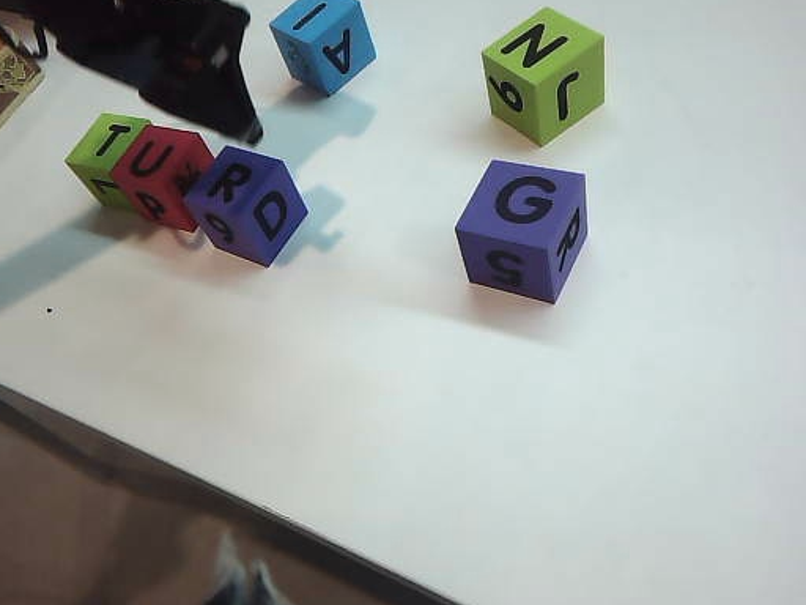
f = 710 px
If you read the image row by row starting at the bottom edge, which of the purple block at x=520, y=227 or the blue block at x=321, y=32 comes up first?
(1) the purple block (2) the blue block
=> 1
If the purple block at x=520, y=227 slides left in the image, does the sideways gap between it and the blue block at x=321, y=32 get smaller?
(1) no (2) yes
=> 2
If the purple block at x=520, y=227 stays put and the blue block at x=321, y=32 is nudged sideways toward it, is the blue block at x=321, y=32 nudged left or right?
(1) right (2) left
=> 1
